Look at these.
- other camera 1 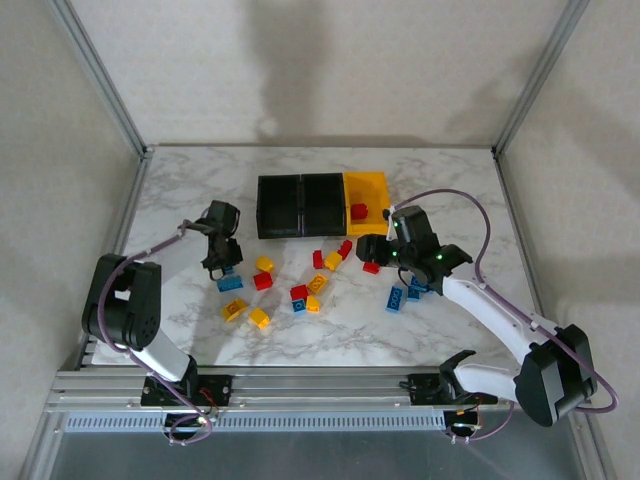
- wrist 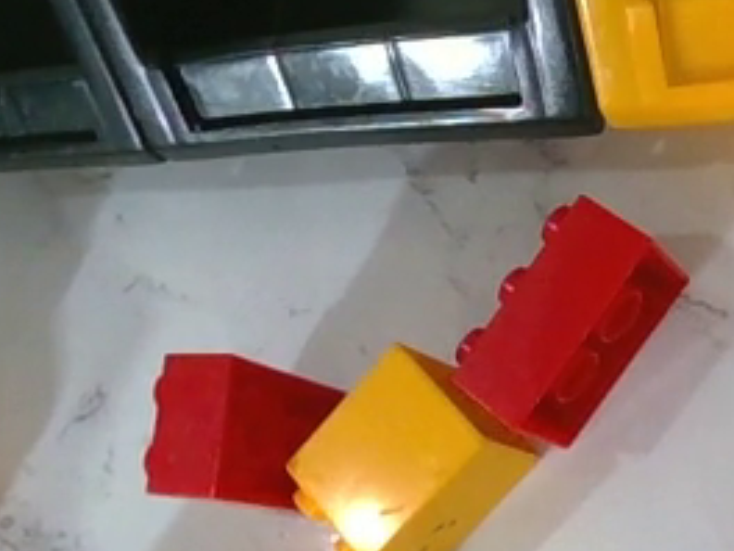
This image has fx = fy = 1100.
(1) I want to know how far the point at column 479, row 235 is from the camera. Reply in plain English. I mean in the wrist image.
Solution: Around 271 millimetres.
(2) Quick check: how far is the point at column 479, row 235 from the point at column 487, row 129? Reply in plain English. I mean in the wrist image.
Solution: Just about 35 millimetres.
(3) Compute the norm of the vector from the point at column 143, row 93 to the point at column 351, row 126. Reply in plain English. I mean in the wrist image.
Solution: About 56 millimetres.
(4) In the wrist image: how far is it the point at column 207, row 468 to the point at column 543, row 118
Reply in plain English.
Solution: Close to 104 millimetres.
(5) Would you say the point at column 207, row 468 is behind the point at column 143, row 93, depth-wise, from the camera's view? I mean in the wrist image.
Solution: no
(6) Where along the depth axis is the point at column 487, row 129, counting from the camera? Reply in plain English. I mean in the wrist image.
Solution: Close to 245 millimetres.
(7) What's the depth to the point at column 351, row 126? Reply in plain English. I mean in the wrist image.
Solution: That's 260 millimetres.
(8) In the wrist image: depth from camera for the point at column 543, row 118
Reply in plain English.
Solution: The camera is 235 millimetres from the point at column 543, row 118.
